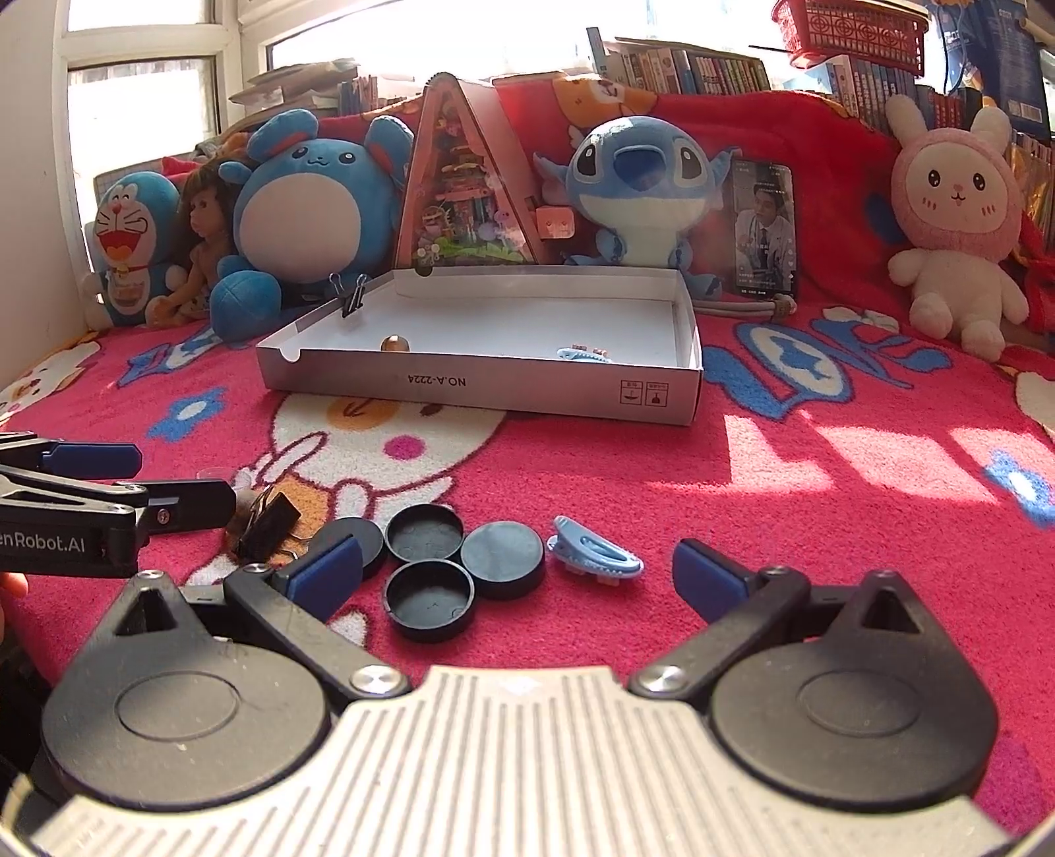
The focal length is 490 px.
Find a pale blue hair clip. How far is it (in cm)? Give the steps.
Location: (580, 548)
Opposite edges: (554, 535), (630, 578)
Apparent span = sqrt((630 - 554)^2 + (578 - 535)^2) = 87 px
Actual span: about 3.4 cm
Depth = focal length * actual span / apparent span = 490 * 3.4 / 87 = 19.1 cm
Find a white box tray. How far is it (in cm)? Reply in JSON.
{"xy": [485, 334], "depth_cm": 39.6}
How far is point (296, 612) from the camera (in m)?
0.07
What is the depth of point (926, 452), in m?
0.22
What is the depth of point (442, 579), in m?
0.18
